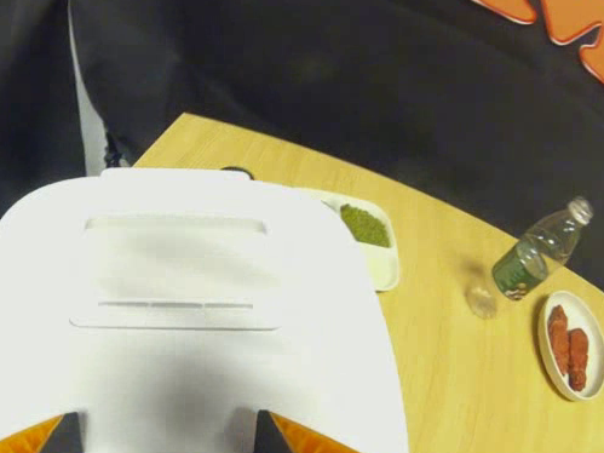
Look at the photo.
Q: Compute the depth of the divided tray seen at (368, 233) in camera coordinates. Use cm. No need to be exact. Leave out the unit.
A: 52
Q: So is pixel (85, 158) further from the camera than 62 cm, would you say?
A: yes
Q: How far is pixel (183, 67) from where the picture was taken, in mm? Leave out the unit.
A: 689
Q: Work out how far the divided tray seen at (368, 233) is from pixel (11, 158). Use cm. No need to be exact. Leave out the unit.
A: 70
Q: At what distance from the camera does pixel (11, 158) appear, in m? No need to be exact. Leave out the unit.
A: 0.61
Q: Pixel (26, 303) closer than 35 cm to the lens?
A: yes
